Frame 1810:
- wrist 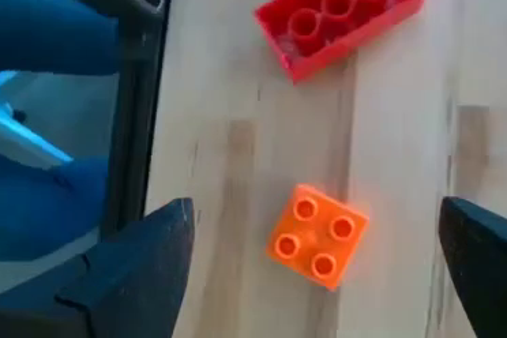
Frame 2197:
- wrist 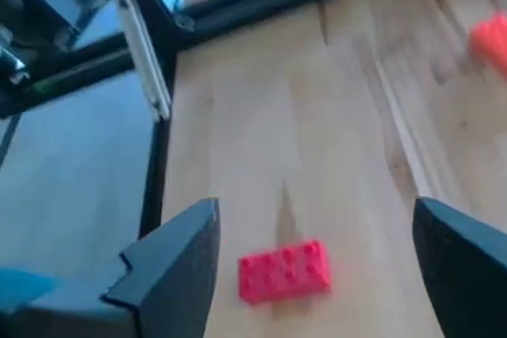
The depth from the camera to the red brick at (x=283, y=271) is thirty-one centimetres.
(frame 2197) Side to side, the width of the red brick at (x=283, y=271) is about four centimetres.
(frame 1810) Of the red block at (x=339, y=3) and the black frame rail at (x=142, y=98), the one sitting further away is the black frame rail.
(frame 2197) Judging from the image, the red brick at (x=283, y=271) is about seven centimetres long.
